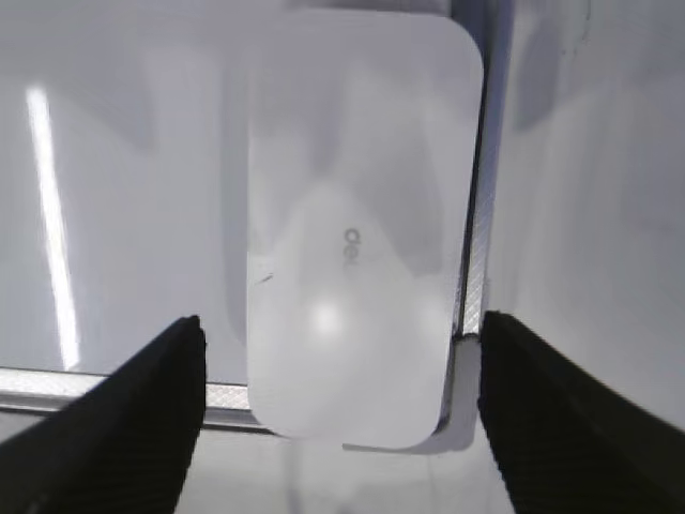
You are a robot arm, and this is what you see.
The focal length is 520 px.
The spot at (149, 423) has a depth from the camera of 8.8 centimetres.
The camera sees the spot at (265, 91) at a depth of 15.5 centimetres.
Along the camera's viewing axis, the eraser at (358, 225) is 15.8 centimetres out.
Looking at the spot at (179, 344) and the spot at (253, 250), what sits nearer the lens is the spot at (179, 344).
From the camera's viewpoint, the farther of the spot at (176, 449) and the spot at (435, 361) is the spot at (435, 361).
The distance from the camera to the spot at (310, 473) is 22.5 centimetres.
